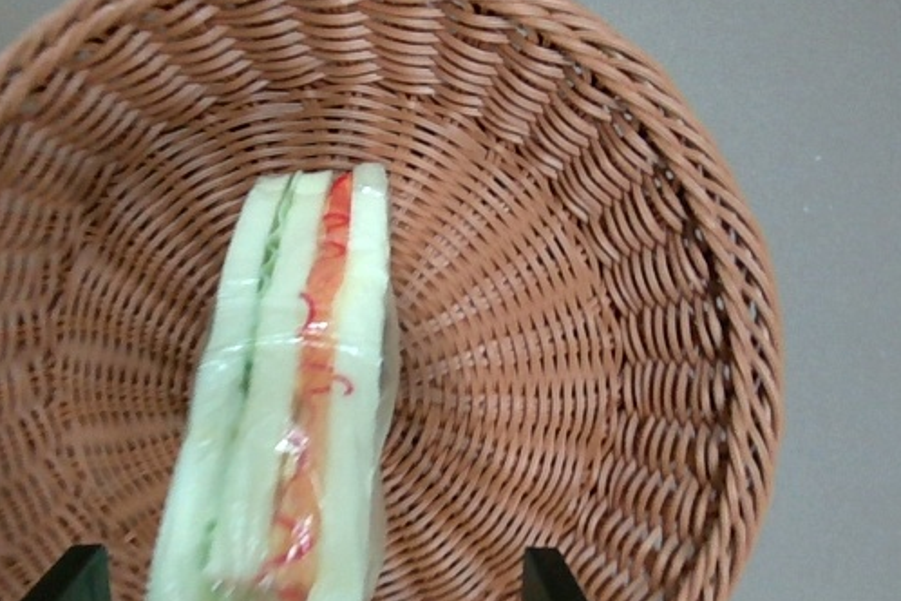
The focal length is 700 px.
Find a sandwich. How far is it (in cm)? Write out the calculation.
Pixel: (279, 411)
Endpoints: (190, 401), (384, 444)
Size in pixels = sqrt((384 - 190)^2 + (444 - 401)^2) = 199 px
Real size: about 5.3 cm
Depth = focal length * real size / size in pixels = 700 * 5.3 / 199 = 18.6 cm
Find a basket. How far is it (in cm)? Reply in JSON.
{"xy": [24, 214], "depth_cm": 24.5}
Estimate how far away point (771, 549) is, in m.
0.28
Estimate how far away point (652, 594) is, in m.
0.24
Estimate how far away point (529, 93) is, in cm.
22.7
